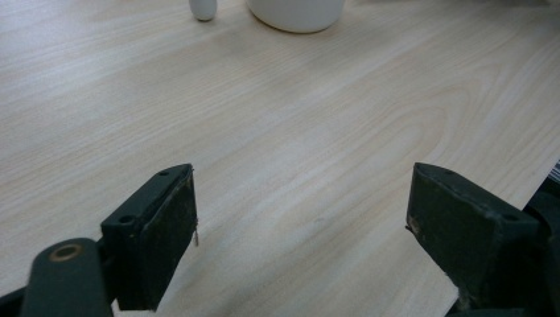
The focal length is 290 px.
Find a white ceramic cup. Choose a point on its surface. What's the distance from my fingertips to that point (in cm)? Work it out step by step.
Where the fingertips would meet: pixel (306, 174), depth ≈ 11.2 cm
White ceramic cup: pixel (295, 16), depth ≈ 18.4 cm
Forward = object depth - fingertip depth = 18.4 - 11.2 = 7.2 cm
Right of the fingertips ≈ 0.0 cm
Down from the fingertips ≈ -9.8 cm
Straight-line distance = √(forward² + right² + down²) = √(7.2² + 0.0² + (-9.8)²) = 12.2 cm
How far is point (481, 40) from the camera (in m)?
0.225
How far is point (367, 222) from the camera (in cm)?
12.7
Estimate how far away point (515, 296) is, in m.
0.064
